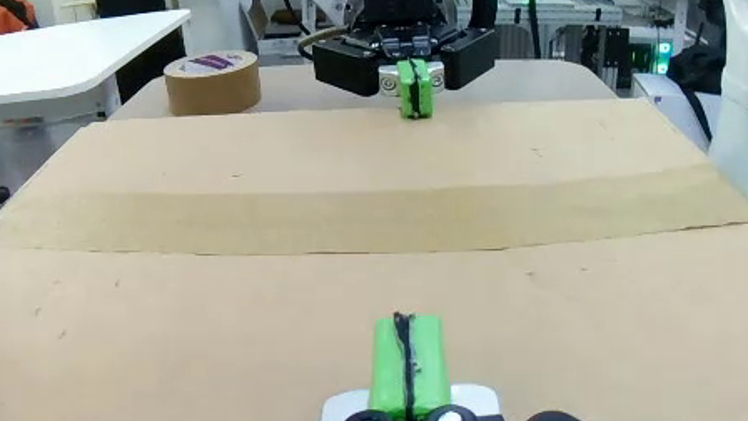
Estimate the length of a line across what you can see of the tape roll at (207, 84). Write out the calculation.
Real span ≈ 10.6 cm
Opposite edges: (167, 89), (259, 78)
Span in pixels = √((259 - 167)² + (89 - 78)²) = 93 px
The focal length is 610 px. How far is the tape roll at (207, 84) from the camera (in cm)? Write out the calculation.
Distance = focal length · real span / span in pixels = 610 · 10.6 / 93 = 69.5 cm
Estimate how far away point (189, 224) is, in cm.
24.1
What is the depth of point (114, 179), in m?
0.282
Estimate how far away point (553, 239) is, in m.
0.218
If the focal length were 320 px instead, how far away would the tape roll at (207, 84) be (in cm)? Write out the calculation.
Distance = focal length · real span / span in pixels = 320 · 10.6 / 93 = 36.5 cm
